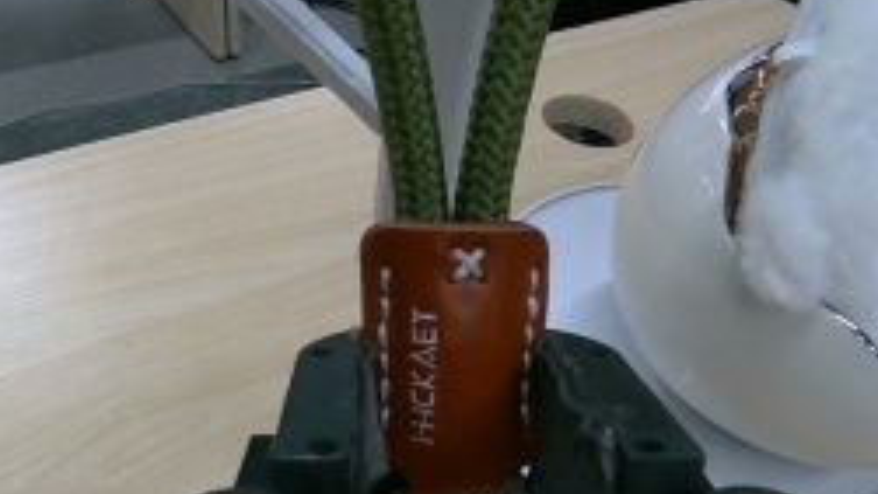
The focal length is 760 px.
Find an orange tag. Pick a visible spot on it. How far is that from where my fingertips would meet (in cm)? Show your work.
Where the fingertips would meet: at (460, 383), depth ~ 11.2 cm
Orange tag: at (449, 275), depth ~ 9.0 cm
Forward = object depth - fingertip depth = 9.0 - 11.2 = -2.2 cm
Right of the fingertips ~ -0.3 cm
Down from the fingertips ~ -1.4 cm
Straight-line distance = sqrt(forward**2 + right**2 + down**2) = sqrt((-2.2)**2 + (-0.3)**2 + (-1.4)**2) = 2.6 cm
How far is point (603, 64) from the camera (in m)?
0.441
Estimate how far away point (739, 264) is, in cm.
17.9
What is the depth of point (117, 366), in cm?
25.8
